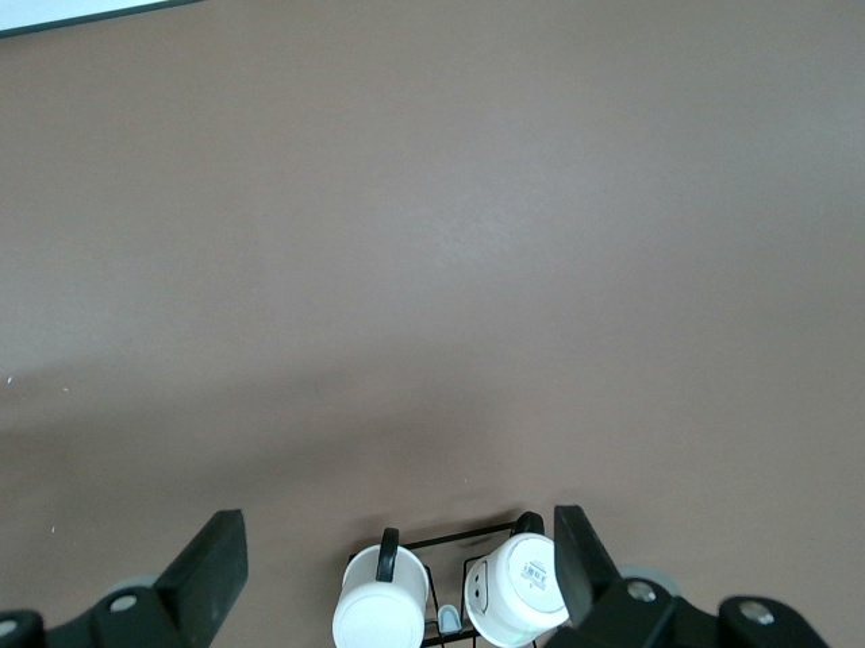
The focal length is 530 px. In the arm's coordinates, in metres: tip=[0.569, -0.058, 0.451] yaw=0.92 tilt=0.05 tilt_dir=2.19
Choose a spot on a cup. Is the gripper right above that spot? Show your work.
Cup: at (385, 581)
Going straight down, the gripper lands at: (417, 351)
Gap right in the picture ~ -0.034 m
Gap up in the picture ~ -0.213 m
Picture right, in the arm's axes = (cos(yaw), sin(yaw)) = (cos(0.92), sin(0.92)) = (0.606, 0.796)
Picture up, in the arm's axes = (-sin(yaw), cos(yaw)) = (-0.796, 0.606)
Move = gap right * picture right + gap up * picture up = -0.034 * (0.606, 0.796) + (-0.213) * (-0.796, 0.606) = (0.149, -0.156) m
Goal = tip + move = (0.569, -0.058) + (0.149, -0.156) = (0.718, -0.214) m
Distance to move = sqrt(0.149**2 + (-0.156)**2) = 0.216 m
Lined up (within 0.02 m)? 0.216 >= 0.02, so no
